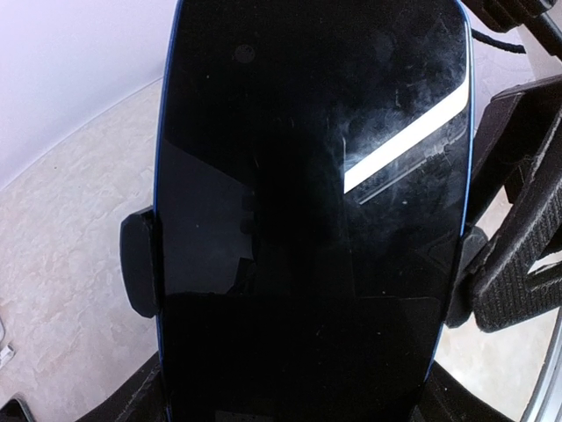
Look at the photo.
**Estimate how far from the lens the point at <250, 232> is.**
Approximately 63 millimetres.

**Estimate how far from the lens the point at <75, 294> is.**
Approximately 270 millimetres.

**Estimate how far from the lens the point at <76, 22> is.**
Approximately 347 millimetres.

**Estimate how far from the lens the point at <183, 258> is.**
Approximately 65 millimetres.

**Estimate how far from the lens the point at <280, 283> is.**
Approximately 65 millimetres.

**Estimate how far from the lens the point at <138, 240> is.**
Approximately 65 millimetres.

